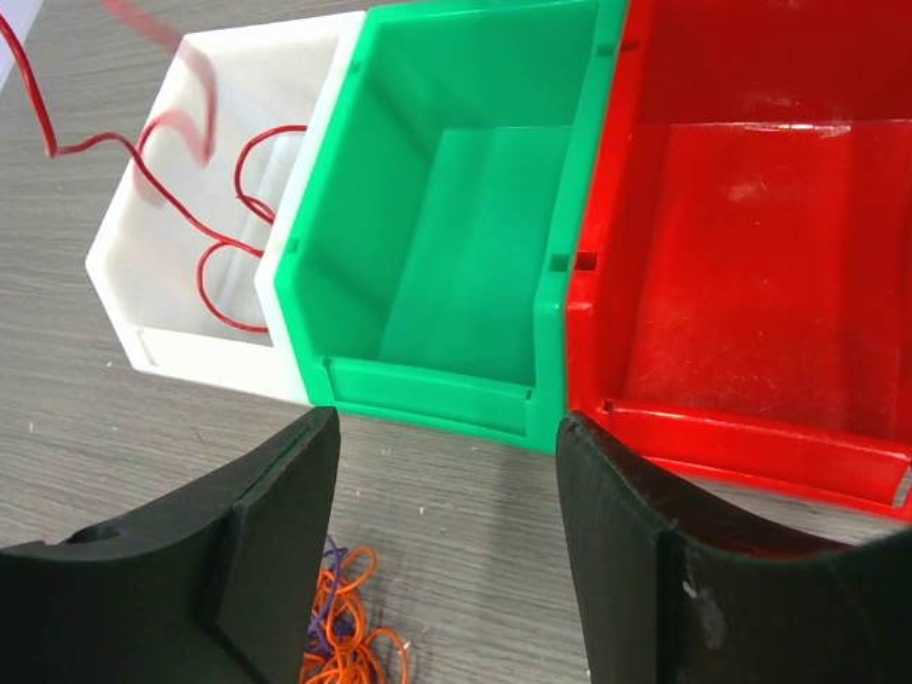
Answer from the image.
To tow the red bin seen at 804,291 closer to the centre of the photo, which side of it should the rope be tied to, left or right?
Left
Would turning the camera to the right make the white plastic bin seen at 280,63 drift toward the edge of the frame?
Yes
